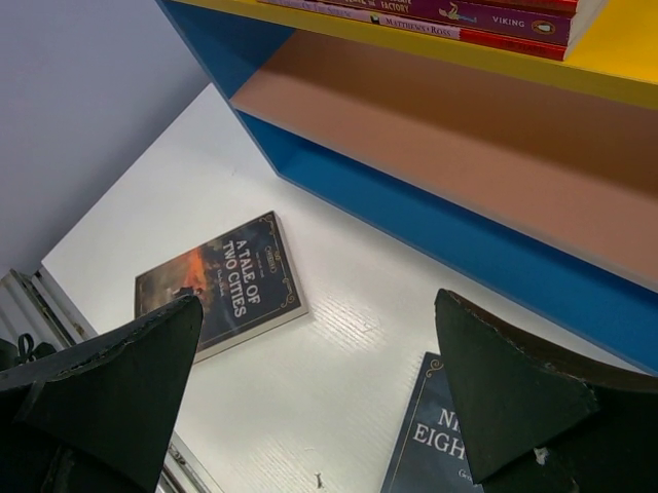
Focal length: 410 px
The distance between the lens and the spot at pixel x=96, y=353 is 8.9 cm.
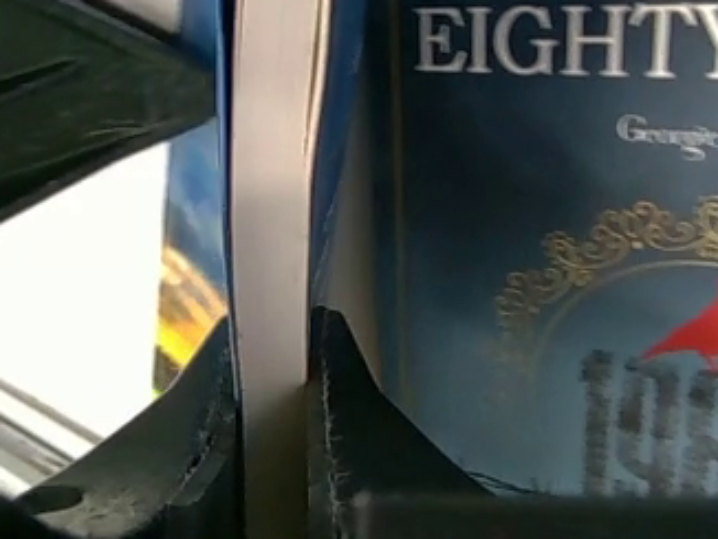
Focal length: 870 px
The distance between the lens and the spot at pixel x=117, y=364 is 27.8 cm.
